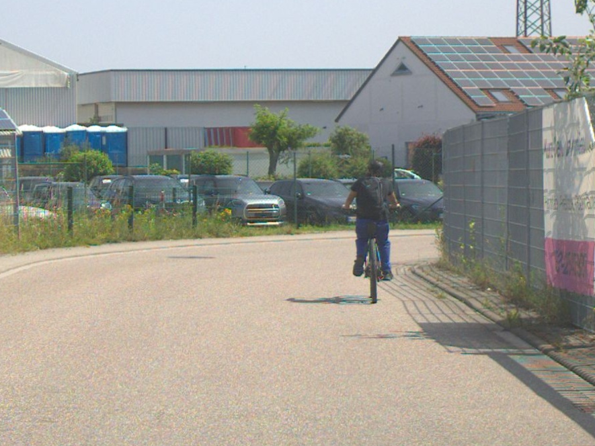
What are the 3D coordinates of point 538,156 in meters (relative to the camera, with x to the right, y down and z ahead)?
(2.69, -0.74, 25.77)

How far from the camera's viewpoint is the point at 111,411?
1389cm

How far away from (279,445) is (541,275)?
40.7 ft

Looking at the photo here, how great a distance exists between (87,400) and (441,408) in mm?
2227

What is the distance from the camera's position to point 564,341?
19.5m

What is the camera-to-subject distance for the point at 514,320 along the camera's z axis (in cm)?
2280

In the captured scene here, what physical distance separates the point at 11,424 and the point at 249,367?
4064 millimetres

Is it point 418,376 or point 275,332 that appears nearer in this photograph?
point 418,376

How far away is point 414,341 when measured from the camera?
65.3 ft

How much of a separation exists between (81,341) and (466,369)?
12.2 ft

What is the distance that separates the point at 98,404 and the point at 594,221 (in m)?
7.65

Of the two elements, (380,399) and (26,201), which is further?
(26,201)

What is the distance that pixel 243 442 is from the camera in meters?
12.4

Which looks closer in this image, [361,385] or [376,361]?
[361,385]

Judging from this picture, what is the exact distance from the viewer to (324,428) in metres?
13.2

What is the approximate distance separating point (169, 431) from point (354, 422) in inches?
46.4

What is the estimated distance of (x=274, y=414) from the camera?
13.9 meters

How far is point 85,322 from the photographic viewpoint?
21712 millimetres

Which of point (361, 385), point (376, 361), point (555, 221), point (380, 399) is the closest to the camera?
point (380, 399)

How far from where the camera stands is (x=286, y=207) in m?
53.5

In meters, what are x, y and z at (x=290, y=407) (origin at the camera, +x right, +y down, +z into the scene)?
(-0.04, 1.14, 14.29)

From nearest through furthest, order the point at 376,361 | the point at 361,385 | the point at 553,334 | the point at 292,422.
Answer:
the point at 292,422, the point at 361,385, the point at 376,361, the point at 553,334

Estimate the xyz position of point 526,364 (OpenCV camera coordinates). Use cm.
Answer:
(175, 107, 1771)
